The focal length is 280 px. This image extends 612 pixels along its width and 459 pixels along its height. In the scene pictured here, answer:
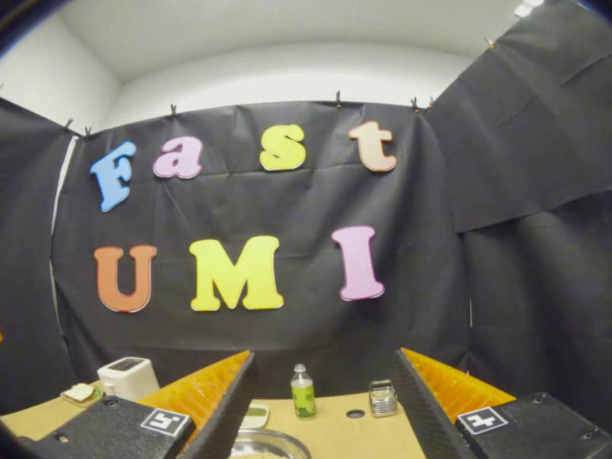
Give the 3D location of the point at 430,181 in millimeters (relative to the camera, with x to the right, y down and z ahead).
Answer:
(536, -245, 1073)

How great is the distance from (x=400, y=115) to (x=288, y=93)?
59.1 cm

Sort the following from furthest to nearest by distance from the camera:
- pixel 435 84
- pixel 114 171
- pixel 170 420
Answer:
pixel 435 84 > pixel 114 171 > pixel 170 420

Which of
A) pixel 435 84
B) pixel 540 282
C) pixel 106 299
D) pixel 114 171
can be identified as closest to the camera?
pixel 540 282

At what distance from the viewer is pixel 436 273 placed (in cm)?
96.2

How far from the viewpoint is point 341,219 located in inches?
41.19

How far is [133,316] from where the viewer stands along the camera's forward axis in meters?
0.850

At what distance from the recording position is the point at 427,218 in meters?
1.027

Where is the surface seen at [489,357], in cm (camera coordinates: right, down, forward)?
(64.2, 49.7, 68.1)

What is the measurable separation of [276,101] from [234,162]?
1.506 ft

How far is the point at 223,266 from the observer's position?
0.972 meters

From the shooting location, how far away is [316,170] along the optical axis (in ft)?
3.640

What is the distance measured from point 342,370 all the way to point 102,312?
100.0 centimetres

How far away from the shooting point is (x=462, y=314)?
2.986ft

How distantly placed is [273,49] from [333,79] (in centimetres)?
63.5

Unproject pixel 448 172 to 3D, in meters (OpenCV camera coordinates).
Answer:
(0.626, -0.299, 1.056)

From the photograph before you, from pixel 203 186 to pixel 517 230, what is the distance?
1146mm

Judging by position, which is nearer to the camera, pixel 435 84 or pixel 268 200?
pixel 268 200

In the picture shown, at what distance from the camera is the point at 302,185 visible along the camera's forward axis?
3.546 feet

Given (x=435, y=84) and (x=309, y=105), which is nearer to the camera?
(x=309, y=105)

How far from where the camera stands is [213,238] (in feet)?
3.260

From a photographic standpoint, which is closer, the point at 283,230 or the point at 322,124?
the point at 283,230

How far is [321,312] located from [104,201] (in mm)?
1078
